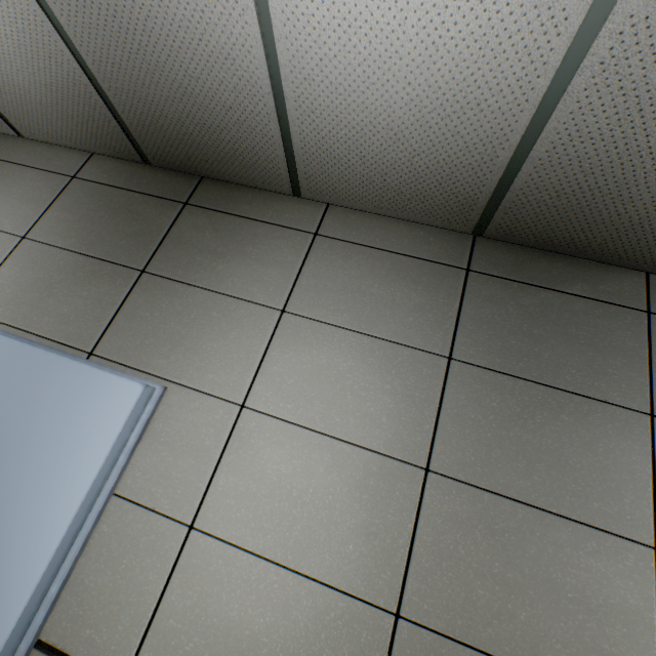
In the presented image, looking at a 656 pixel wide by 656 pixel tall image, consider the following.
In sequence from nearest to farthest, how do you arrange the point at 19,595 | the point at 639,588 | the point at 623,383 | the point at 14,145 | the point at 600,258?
the point at 19,595 → the point at 639,588 → the point at 623,383 → the point at 600,258 → the point at 14,145

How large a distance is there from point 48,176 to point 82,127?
1.39 ft

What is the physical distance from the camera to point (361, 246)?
1745 millimetres

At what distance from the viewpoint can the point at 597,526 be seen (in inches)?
47.3

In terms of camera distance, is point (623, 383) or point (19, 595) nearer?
point (19, 595)

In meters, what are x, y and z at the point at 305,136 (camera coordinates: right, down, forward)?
(-0.10, -0.88, 1.51)

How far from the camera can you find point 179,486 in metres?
1.33

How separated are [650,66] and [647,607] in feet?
5.58

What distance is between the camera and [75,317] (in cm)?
167

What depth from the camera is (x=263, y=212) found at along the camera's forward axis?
188cm

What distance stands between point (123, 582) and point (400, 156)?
6.64 ft

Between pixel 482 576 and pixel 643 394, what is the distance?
3.29ft

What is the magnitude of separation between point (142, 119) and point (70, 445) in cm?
162

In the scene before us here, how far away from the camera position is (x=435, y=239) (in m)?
1.74

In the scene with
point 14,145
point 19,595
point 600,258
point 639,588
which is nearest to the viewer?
point 19,595

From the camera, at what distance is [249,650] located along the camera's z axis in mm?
1119

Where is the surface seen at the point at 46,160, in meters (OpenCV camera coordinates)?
(-1.85, -1.10, 2.15)

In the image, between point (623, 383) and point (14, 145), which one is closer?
point (623, 383)

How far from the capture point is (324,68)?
1.22 meters

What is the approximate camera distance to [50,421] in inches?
49.8

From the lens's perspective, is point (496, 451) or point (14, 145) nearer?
point (496, 451)

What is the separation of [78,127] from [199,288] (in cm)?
131

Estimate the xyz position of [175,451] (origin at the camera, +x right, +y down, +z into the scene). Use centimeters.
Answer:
(-64, 52, 139)
